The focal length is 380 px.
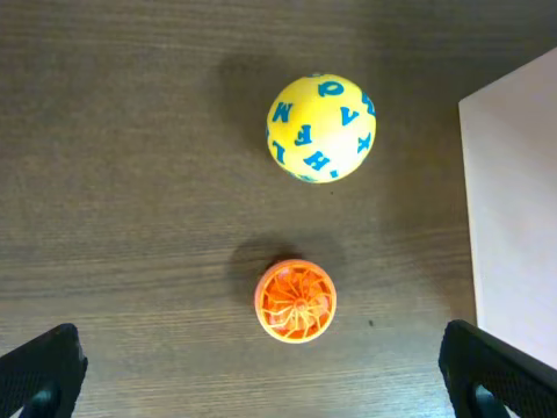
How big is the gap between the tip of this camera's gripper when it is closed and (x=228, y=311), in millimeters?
165

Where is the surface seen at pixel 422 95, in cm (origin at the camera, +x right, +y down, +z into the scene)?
(10.8, -8.5, 28.6)

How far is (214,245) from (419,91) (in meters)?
0.190

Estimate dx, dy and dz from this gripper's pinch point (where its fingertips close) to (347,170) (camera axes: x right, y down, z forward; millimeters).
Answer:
(45, -57, 129)

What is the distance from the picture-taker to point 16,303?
234mm

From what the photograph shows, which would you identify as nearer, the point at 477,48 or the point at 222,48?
the point at 222,48

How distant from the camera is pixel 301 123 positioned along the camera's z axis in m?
0.208

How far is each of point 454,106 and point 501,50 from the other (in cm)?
6.3

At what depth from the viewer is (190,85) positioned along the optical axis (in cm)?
26.1

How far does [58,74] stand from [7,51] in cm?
3.6

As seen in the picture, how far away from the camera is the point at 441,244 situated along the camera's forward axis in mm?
280

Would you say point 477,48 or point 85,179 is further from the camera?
point 477,48

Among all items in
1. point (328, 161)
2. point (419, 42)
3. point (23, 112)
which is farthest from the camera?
point (419, 42)

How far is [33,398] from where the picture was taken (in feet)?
0.243

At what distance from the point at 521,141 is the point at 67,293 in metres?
0.300

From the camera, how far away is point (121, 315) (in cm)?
24.3

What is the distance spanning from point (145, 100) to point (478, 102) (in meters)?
0.232

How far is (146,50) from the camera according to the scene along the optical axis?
25.8cm

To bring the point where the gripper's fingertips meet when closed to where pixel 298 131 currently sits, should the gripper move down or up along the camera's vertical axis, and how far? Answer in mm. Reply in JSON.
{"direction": "up", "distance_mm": 77}

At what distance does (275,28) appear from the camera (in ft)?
0.896

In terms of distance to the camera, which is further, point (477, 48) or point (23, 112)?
point (477, 48)

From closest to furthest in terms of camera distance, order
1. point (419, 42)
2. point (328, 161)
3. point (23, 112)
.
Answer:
point (328, 161) → point (23, 112) → point (419, 42)

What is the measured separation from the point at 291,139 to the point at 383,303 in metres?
0.138

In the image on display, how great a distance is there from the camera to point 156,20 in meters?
0.260

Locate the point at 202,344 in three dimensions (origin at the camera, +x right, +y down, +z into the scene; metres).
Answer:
(-0.051, 0.090, 0.249)

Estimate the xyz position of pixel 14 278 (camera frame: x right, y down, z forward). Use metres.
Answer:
(-0.170, 0.044, 0.235)

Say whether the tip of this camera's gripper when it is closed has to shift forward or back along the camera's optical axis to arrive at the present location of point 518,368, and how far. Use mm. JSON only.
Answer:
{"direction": "back", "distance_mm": 25}
